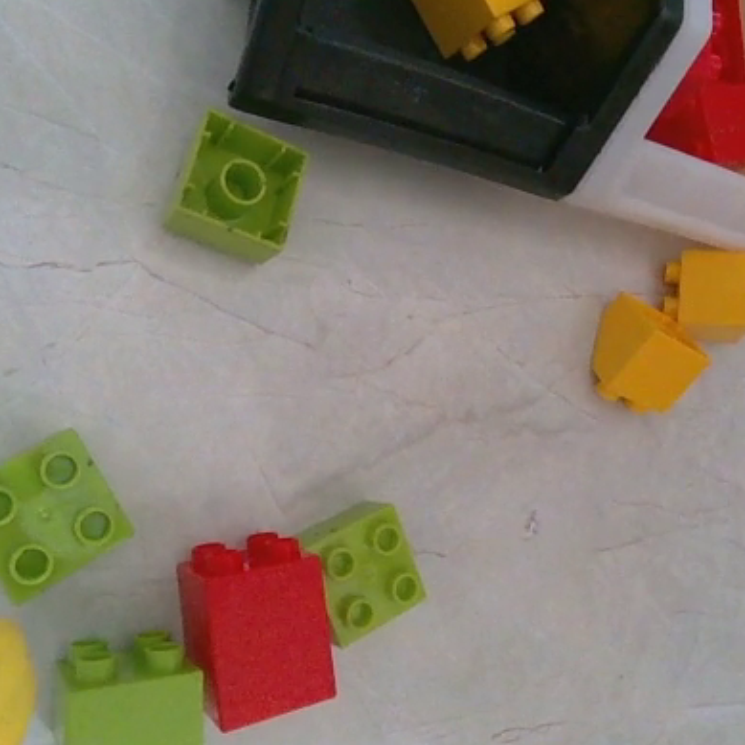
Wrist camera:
<question>Would turning the camera left reduce the error in centring the green brick at (41, 514)?
Options: no | yes</question>
<answer>yes</answer>
<question>If you numbered the green lego at (374, 581) and the green brick at (41, 514) from left to right, which would get number 1: the green brick at (41, 514) or the green lego at (374, 581)?
Options: the green brick | the green lego</question>
<answer>the green brick</answer>
